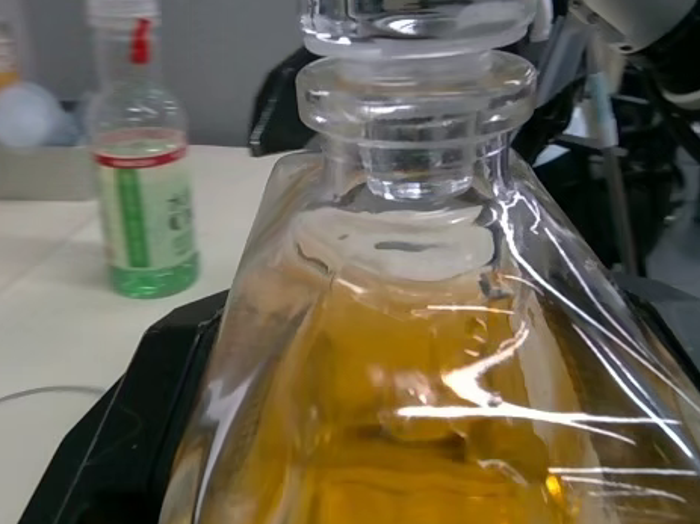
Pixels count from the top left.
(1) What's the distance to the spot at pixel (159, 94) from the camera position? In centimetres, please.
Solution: Around 37.7 cm
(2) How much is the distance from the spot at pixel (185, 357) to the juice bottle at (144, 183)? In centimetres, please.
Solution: Around 33.7 cm
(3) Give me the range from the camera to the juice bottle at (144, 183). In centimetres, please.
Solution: Around 38.0 cm
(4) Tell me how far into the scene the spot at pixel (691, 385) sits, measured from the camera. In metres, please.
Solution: Around 0.064 m
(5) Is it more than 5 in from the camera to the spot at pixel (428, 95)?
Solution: No
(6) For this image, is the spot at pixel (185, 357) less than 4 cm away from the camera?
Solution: No
